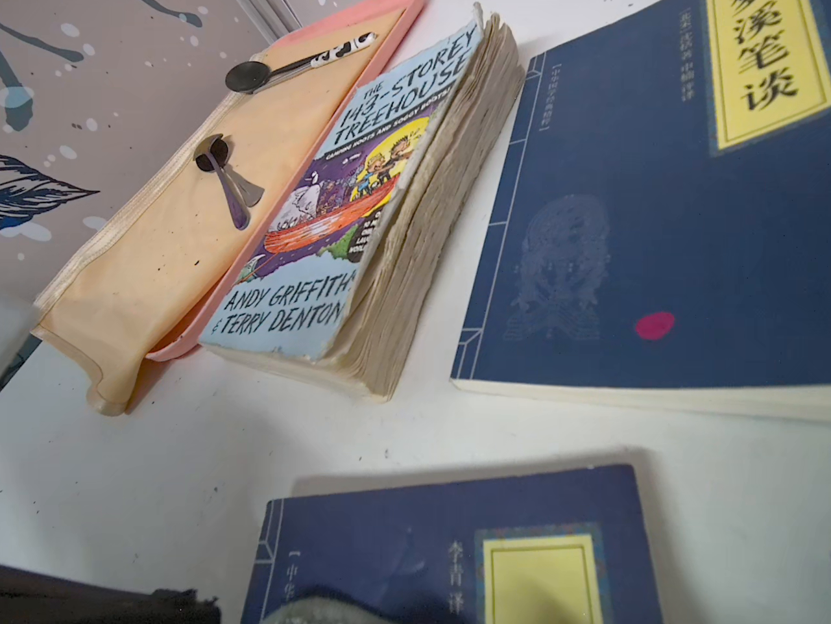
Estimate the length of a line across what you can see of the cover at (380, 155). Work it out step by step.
Actual size ~ 16.5 cm
Endpoints: (258, 351), (460, 29)
Size in the image = sqrt((460 - 258)**2 + (351 - 29)**2) = 380 px
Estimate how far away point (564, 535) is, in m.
0.090
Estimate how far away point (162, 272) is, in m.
0.260
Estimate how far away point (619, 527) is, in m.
0.086
